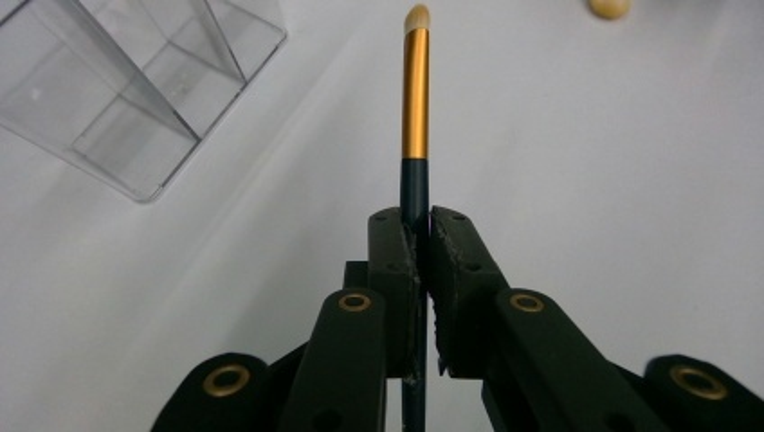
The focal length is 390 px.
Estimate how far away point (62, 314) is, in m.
0.182
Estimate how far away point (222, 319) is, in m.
0.183
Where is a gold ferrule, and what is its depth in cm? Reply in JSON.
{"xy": [417, 36], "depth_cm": 9.3}
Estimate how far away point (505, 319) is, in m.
0.066
